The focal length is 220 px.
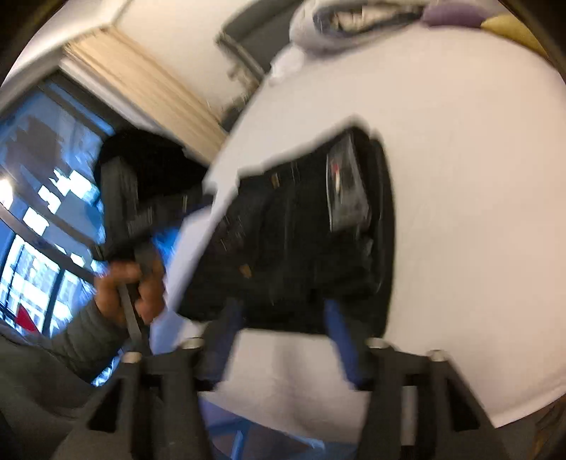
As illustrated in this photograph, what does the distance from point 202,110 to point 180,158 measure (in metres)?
0.84

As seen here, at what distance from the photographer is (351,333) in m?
0.08

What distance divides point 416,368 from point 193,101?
7.406 ft

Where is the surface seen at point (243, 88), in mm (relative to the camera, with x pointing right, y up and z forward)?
(-385, 1446, 1629)

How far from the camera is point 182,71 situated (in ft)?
4.69

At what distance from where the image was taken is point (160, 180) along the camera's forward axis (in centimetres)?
112.0

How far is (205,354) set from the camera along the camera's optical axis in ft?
0.23

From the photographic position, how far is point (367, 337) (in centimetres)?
7.9

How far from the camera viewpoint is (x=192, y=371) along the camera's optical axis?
0.06 metres

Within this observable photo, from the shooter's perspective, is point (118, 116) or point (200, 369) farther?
point (118, 116)

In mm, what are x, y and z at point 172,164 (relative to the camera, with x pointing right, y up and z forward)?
(-710, 500, 1171)

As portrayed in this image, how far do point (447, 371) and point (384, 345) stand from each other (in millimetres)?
29

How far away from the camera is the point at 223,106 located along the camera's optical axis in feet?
5.97

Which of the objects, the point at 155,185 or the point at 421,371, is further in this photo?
the point at 155,185

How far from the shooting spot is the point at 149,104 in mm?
1263

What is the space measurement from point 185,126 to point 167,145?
56.9cm
